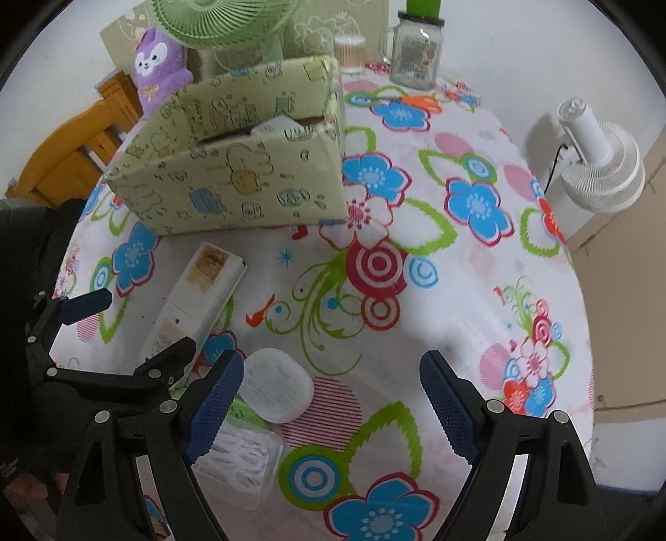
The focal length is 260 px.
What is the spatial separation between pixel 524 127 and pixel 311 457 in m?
0.838

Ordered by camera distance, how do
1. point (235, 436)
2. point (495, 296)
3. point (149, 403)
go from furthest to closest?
1. point (495, 296)
2. point (235, 436)
3. point (149, 403)

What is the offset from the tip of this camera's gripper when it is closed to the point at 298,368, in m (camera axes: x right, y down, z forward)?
(-0.023, 0.019, 0.034)

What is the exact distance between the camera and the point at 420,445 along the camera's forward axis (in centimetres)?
15.1

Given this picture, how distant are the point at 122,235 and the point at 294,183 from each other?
0.824 feet

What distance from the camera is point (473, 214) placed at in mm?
218

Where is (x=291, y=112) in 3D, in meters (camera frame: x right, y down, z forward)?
(-0.044, -0.195, 0.242)

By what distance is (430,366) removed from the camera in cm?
10.4

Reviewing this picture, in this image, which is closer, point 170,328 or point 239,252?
point 170,328

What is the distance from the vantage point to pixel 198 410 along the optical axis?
2.71 inches

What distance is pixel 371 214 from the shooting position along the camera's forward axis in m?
0.222

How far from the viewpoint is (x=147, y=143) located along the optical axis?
0.579ft

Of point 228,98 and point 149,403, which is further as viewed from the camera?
point 228,98

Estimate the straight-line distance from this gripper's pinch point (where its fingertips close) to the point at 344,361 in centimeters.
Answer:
5.3

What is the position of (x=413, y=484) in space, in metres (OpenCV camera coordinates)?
(0.061, 0.147, 0.139)

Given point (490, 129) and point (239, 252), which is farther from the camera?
point (490, 129)

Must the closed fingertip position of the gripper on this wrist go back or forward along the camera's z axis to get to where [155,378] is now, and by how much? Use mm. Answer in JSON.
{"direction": "back", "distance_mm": 27}

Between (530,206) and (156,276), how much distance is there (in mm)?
416

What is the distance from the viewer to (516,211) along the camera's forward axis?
218mm

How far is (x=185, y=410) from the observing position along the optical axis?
67mm

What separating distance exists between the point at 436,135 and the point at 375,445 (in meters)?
0.337

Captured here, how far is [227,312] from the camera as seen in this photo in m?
0.196

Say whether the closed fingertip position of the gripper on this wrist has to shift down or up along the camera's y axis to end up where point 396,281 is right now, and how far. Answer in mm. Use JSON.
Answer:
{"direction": "up", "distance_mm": 39}

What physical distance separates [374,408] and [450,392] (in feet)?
0.316

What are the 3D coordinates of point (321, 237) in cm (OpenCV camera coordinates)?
(-0.8, -4.1, 21.7)

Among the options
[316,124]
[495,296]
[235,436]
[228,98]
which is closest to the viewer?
[235,436]

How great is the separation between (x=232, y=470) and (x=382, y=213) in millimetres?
237
